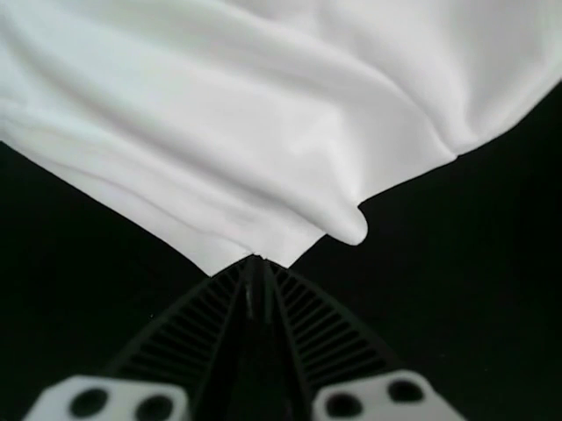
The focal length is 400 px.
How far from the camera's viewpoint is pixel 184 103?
0.402ft

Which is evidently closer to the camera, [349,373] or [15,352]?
[349,373]

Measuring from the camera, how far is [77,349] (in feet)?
0.623

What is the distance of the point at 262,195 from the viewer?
13.4 cm

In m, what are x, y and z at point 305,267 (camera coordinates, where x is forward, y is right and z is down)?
(0.152, 0.011, 0.024)

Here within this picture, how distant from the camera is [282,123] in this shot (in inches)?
4.96

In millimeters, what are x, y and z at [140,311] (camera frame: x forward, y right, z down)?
(173, -59, 47)

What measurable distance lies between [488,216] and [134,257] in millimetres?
131

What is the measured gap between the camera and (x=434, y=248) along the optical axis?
14.6 centimetres

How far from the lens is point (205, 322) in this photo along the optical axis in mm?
97

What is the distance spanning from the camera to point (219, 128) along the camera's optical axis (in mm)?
125

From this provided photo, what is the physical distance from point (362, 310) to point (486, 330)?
0.052 meters

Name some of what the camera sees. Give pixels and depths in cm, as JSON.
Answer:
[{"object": "white shirt", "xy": [229, 132], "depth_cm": 12.6}]

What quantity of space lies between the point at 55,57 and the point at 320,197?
0.090 meters

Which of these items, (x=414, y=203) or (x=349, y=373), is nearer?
(x=349, y=373)

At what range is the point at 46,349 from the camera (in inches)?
7.56

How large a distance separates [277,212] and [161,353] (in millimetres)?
64

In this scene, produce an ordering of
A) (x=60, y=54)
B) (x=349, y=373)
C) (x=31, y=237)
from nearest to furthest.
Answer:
(x=349, y=373) < (x=60, y=54) < (x=31, y=237)
